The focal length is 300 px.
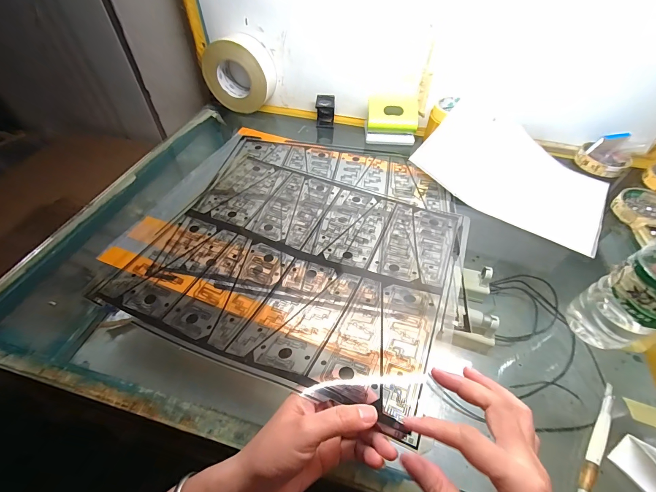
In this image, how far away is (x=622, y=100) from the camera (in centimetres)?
53.8

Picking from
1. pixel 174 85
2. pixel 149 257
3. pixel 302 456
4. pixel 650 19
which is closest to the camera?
pixel 302 456

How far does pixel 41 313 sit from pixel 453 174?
2.284ft

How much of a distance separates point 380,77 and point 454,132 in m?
0.232

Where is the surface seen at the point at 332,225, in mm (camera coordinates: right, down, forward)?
(7, -32, 460)

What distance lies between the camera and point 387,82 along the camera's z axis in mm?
657

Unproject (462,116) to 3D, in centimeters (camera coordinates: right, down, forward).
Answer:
(24.3, -23.5, 54.1)

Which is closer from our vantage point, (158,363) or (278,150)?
(158,363)

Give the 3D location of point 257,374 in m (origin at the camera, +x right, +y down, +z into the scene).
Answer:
(-0.067, 0.122, 0.284)

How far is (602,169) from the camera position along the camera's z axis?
552mm

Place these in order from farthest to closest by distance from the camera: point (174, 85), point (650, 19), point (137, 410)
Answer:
point (174, 85) → point (650, 19) → point (137, 410)

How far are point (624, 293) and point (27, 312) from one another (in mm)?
733

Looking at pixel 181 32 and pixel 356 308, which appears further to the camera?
pixel 181 32

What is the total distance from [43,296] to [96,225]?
125 millimetres

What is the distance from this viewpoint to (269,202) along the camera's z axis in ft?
1.608

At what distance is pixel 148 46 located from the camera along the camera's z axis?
76.6cm

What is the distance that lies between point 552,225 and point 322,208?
14.47 inches

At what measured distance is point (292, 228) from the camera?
453 mm

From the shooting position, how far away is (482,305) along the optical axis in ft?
1.880

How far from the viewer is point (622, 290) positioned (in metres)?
0.289

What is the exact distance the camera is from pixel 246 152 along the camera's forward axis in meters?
0.582

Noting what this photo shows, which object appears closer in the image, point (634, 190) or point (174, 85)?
point (634, 190)

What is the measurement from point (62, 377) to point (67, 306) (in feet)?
0.840
